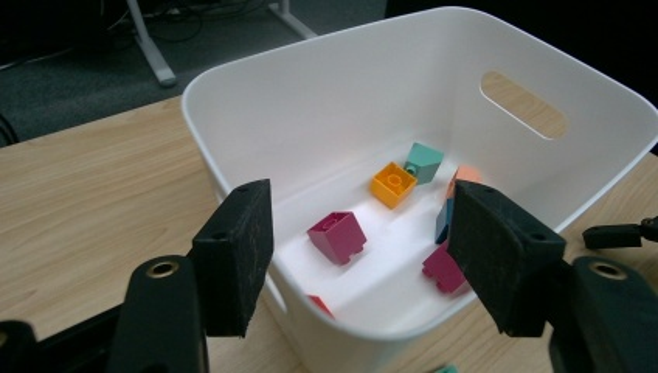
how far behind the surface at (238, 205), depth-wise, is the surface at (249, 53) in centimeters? The depth of the surface at (249, 53) exceeds that of the surface at (238, 205) by 158.0 cm.
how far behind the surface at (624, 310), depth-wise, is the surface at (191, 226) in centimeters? The depth of the surface at (191, 226) exceeds that of the surface at (624, 310) by 24.3 cm.
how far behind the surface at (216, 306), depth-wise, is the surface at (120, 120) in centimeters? The depth of the surface at (120, 120) exceeds that of the surface at (216, 306) by 29.8 cm.
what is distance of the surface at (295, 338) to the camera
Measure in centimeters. The camera sees the surface at (295, 338) at a depth of 18.6 cm.
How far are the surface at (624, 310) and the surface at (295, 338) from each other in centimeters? In the real scene, the surface at (624, 310) and the surface at (295, 338) are separated by 16.0 cm, point to point.
